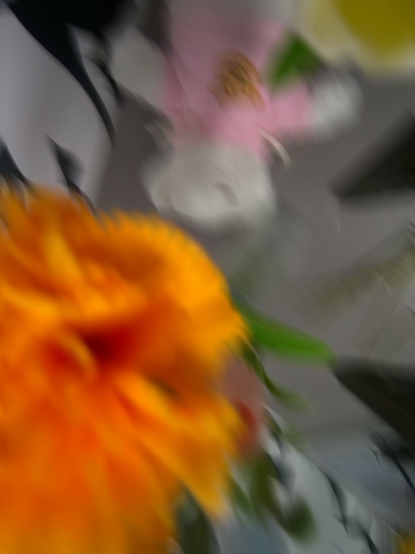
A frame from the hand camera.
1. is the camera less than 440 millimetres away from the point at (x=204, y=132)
yep
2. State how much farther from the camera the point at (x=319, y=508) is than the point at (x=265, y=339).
by 447 millimetres
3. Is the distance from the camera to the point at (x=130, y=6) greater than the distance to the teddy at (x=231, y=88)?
yep
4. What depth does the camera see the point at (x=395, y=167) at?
Looks like 64 millimetres.
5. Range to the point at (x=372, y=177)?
Looks like 69 millimetres.
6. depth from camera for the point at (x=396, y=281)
It's about 315 millimetres away.
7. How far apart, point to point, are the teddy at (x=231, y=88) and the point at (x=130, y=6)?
I get 204 millimetres.
